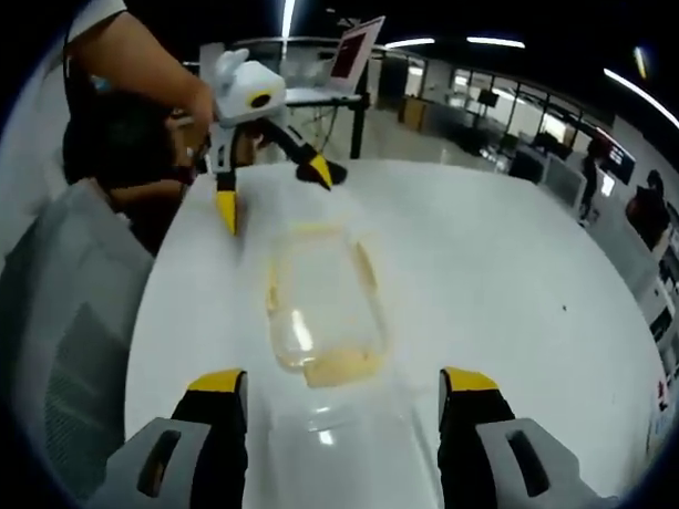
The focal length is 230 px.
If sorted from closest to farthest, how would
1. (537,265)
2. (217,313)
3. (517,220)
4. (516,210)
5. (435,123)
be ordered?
1. (217,313)
2. (537,265)
3. (517,220)
4. (516,210)
5. (435,123)

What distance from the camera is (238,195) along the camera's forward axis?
383 millimetres

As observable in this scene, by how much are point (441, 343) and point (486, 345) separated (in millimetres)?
59

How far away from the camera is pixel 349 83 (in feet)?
1.60

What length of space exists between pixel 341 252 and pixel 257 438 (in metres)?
0.22

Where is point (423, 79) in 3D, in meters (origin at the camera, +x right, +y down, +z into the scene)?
(1.684, -3.575, 3.541)

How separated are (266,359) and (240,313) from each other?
0.06m

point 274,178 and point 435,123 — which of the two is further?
point 435,123

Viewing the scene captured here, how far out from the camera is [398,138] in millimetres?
3343

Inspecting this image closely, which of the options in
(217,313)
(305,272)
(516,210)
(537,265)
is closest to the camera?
(217,313)

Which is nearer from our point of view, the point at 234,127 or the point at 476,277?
the point at 234,127

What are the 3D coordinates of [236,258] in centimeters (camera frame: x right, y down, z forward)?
(-12.7, 0.4, 27.0)

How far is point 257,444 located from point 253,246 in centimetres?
22.9

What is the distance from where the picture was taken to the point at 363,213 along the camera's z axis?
1.188ft

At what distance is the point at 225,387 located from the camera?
8.1 cm

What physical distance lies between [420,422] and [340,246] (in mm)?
221

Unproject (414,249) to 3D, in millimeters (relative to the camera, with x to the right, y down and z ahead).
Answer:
(102, -7, 308)

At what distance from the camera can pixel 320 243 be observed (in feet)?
0.98

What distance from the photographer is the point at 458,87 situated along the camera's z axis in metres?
3.41

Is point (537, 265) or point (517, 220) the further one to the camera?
point (517, 220)

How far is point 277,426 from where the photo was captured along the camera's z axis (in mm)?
142

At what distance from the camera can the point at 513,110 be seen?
2.89m

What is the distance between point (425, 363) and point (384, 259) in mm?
139
